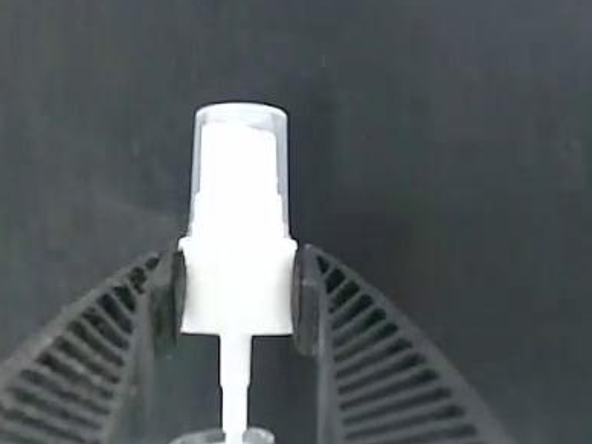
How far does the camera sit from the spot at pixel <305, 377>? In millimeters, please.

~160 millimeters

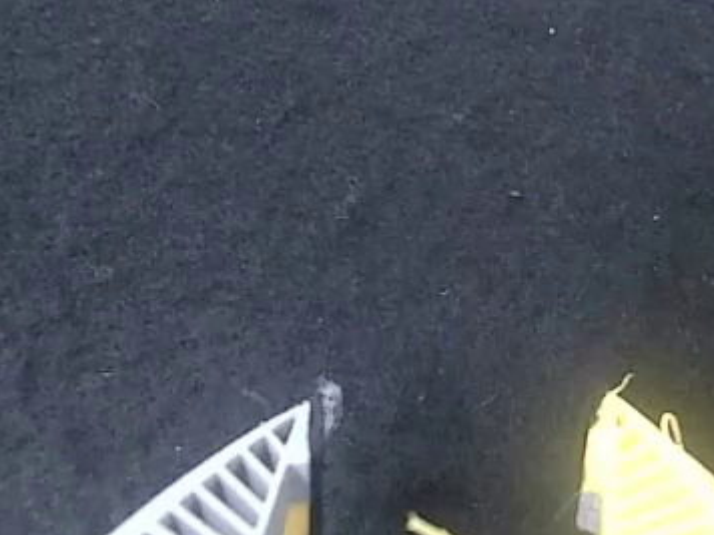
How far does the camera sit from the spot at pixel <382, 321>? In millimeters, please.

~171 millimeters

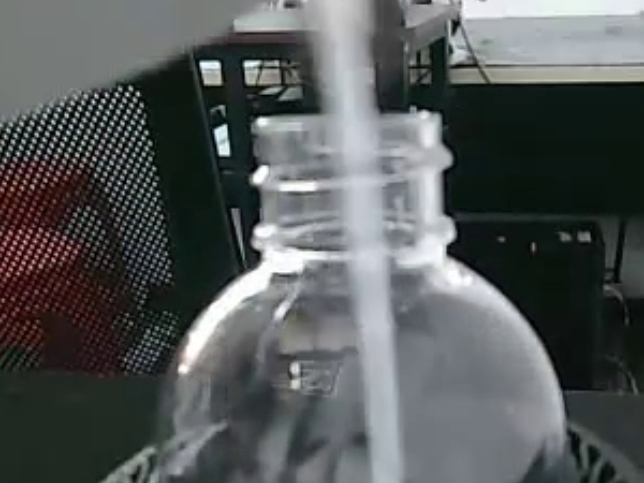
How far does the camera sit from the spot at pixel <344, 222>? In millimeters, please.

~107 millimeters

